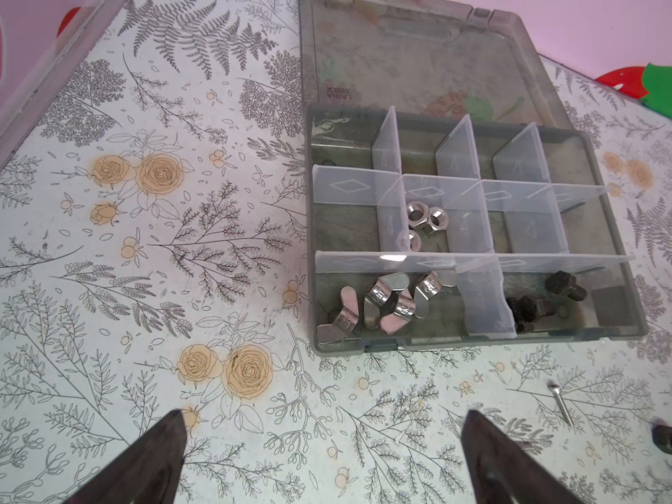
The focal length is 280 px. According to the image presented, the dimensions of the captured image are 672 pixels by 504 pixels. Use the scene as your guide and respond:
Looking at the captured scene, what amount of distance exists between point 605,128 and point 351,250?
1.272ft

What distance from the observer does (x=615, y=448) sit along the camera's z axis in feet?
0.86

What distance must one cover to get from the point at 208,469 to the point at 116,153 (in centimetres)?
25.9

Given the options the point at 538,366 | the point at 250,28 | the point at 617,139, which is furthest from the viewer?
the point at 617,139

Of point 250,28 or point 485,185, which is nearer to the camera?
point 485,185

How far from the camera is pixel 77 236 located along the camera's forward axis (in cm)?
22.5

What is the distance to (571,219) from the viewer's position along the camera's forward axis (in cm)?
29.5

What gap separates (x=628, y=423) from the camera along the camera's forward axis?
0.896ft

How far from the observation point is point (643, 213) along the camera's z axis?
0.36 meters

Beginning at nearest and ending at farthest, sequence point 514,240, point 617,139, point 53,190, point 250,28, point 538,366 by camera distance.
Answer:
point 53,190
point 538,366
point 514,240
point 250,28
point 617,139

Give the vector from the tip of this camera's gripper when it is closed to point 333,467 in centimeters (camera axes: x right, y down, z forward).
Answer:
(0.1, 10.3, 12.1)

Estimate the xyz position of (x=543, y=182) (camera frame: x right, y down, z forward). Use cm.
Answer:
(19.0, -5.9, 26.8)

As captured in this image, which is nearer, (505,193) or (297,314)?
(297,314)

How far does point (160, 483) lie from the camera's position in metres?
0.07

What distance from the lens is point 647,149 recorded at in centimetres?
39.0

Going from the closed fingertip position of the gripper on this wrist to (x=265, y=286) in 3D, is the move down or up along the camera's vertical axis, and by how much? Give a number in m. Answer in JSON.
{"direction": "up", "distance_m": 0.025}

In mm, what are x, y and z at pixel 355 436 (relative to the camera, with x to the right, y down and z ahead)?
(16, 139, 224)

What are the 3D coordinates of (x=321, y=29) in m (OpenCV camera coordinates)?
(-0.018, -0.242, 0.336)

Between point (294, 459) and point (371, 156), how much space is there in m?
0.26

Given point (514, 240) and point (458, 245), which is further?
point (514, 240)

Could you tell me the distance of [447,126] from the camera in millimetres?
277

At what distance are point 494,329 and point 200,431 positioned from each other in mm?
239

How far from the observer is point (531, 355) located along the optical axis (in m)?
0.27

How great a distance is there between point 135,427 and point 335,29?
1.367 ft

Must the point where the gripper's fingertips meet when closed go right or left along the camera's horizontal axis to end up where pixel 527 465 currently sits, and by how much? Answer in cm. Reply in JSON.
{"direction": "right", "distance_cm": 5.1}

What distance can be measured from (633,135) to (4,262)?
69.2 cm

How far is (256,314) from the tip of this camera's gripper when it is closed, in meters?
0.16
